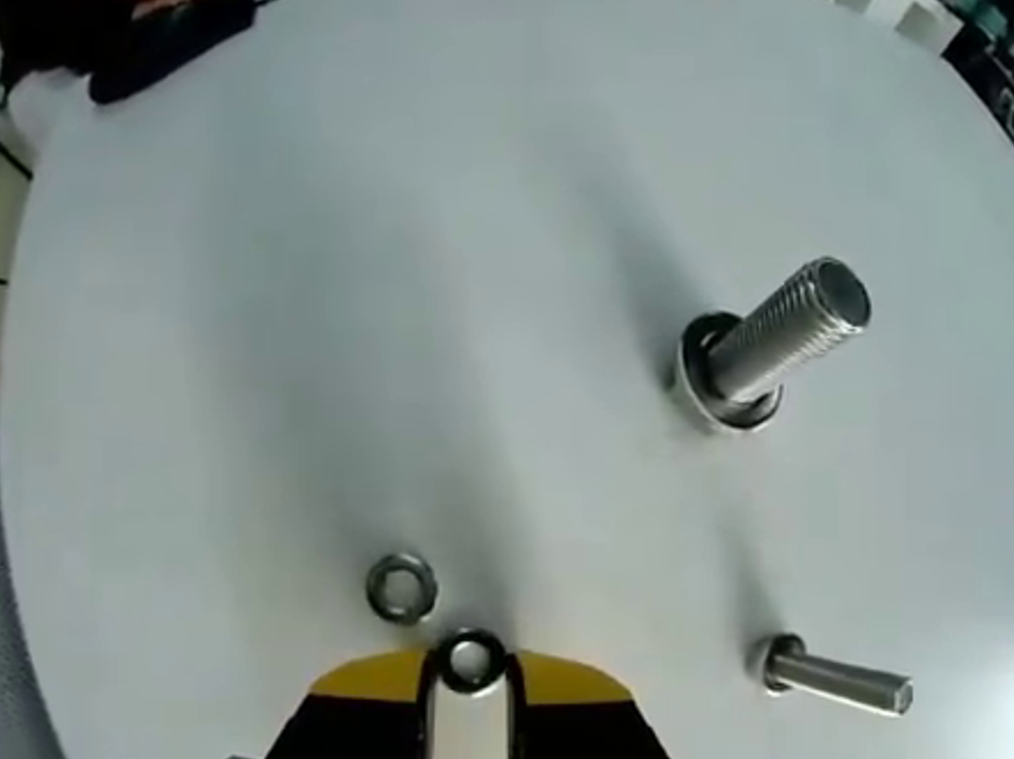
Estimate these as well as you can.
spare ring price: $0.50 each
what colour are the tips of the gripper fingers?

they're yellow.

Please determine how far apart the small bolt @ (835, 677) and the white counter @ (387, 224) are.

19.7 cm

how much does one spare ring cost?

$0.50

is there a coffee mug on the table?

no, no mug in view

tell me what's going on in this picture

a gripper is holding a small metal ring over a pale, rounded table, with a similar ring lying close by. two metal bolts stand on their heads on the right side, one bigger than the other. some dark objects are partly visible in the top corners.

